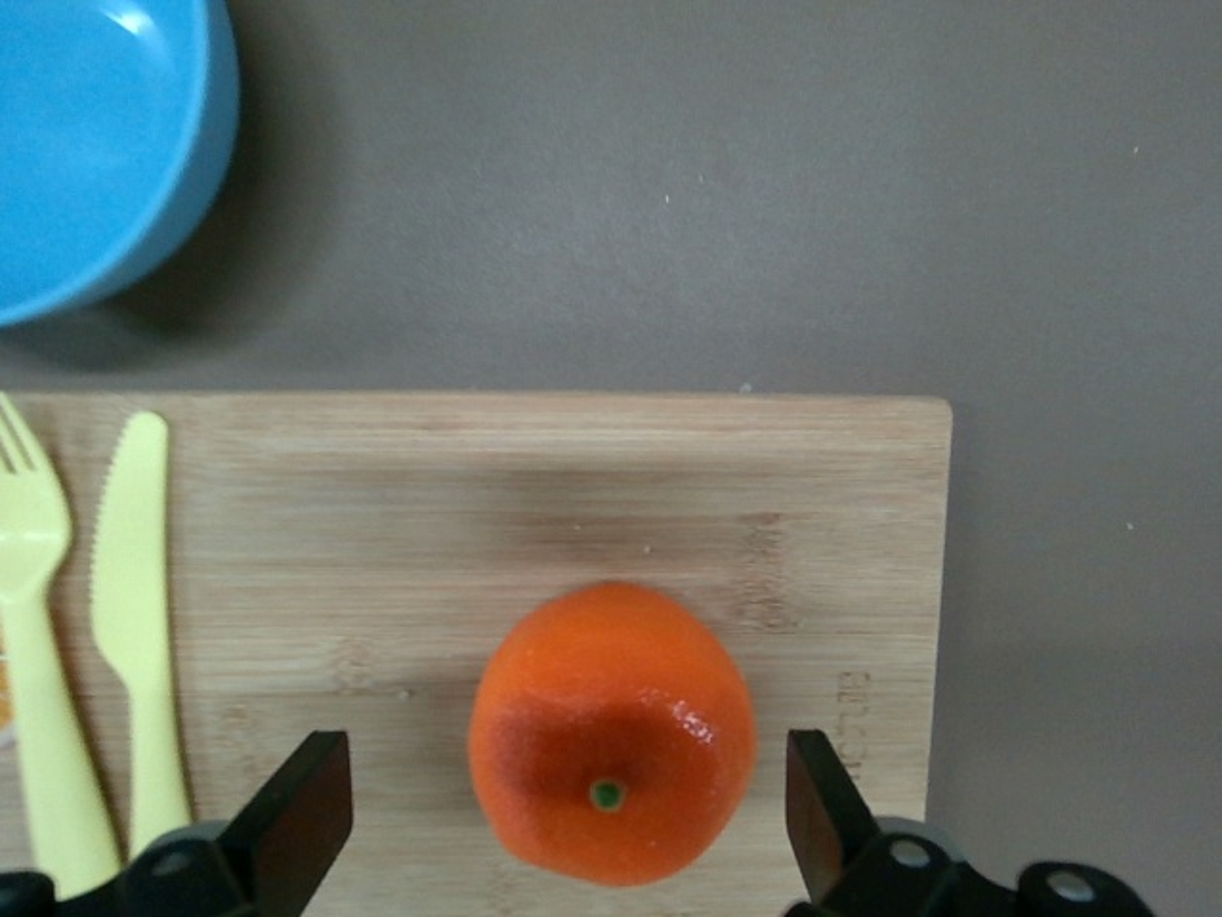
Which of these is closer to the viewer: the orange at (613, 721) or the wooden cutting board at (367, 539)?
The orange.
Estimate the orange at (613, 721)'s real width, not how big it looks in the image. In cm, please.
~7.1 cm.
